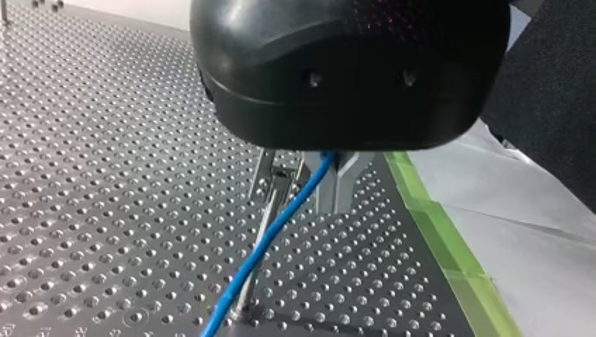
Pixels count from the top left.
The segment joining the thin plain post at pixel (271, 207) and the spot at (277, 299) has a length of 4.2 inches.
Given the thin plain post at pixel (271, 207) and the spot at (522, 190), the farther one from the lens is the spot at (522, 190).
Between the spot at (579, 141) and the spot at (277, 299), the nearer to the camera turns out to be the spot at (277, 299).
